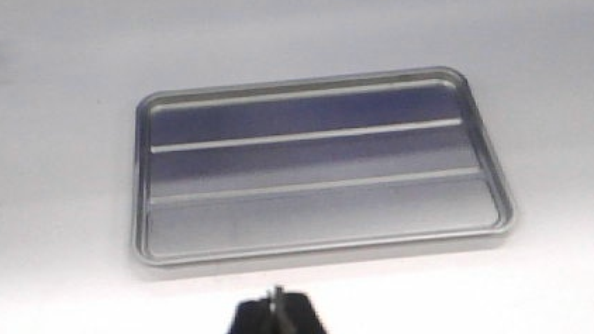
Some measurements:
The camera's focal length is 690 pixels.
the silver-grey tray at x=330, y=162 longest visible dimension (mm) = 233
